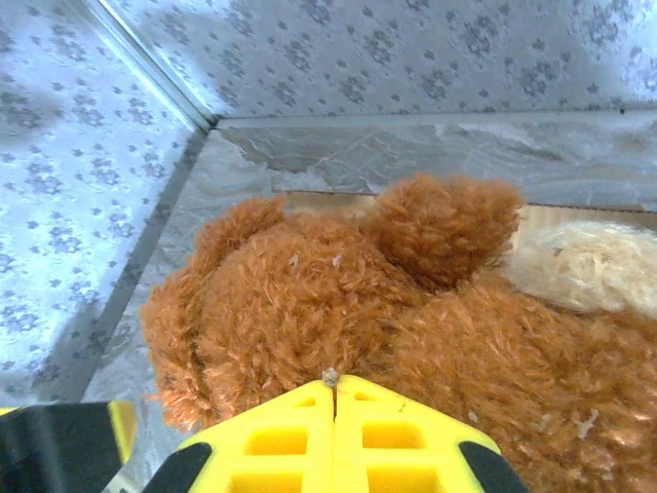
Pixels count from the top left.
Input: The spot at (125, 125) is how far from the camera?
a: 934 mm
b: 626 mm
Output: b
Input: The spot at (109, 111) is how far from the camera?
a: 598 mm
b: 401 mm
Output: a
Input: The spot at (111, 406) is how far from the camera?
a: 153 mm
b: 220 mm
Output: b
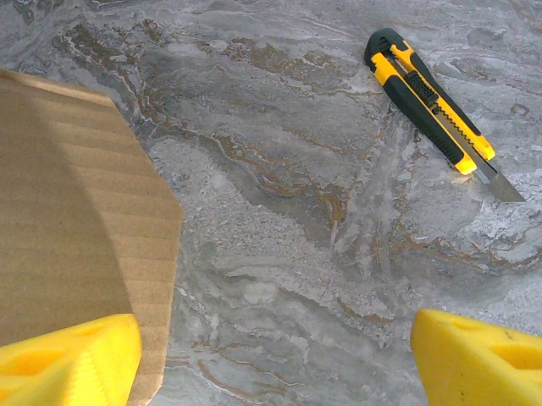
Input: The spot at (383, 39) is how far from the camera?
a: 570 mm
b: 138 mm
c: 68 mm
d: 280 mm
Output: d
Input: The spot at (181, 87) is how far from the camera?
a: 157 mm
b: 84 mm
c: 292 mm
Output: c
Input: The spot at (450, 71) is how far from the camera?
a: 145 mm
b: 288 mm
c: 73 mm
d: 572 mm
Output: b
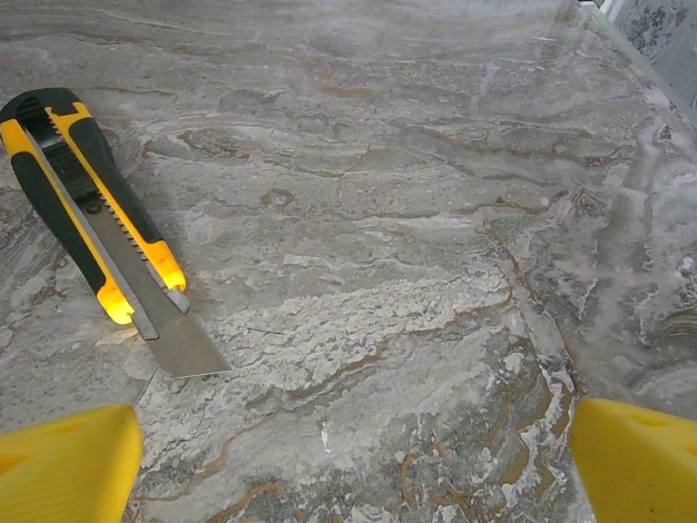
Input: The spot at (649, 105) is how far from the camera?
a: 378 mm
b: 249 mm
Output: b
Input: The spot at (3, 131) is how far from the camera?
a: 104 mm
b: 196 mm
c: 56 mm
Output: b
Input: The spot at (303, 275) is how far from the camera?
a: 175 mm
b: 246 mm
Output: a
